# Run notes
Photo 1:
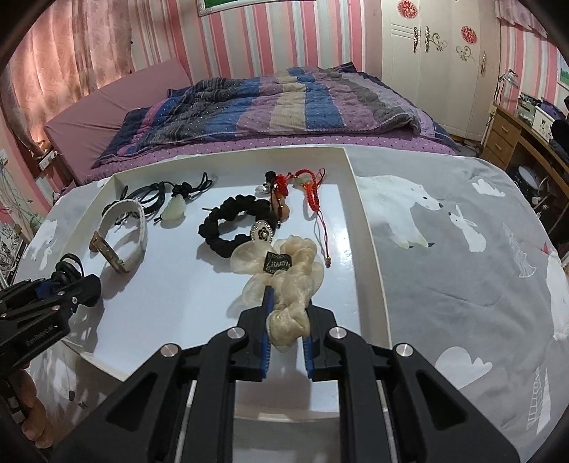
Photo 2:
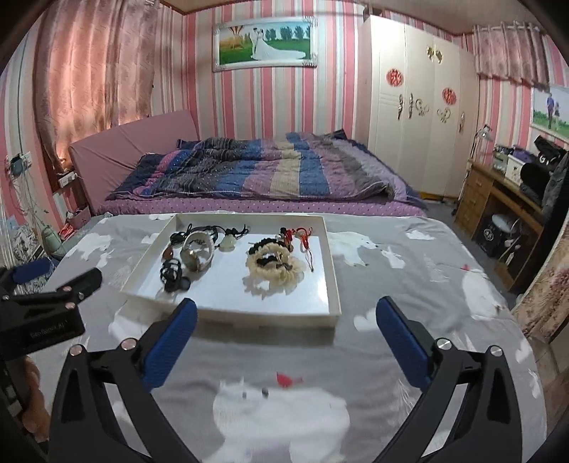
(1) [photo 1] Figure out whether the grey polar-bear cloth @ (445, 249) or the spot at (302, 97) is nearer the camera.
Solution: The grey polar-bear cloth @ (445, 249).
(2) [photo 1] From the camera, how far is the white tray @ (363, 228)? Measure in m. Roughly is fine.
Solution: Roughly 0.16 m.
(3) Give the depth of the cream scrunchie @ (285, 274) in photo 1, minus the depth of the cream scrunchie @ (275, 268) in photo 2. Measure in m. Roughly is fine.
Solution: -0.23 m.
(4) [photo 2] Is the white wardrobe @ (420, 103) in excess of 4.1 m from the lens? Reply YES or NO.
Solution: NO.
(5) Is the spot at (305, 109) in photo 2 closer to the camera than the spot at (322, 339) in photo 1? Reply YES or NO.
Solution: NO.
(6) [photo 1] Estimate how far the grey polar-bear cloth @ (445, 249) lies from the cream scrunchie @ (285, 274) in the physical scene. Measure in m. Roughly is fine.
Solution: Roughly 0.15 m.
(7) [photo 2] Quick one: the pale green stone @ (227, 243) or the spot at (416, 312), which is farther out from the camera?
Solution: The pale green stone @ (227, 243).
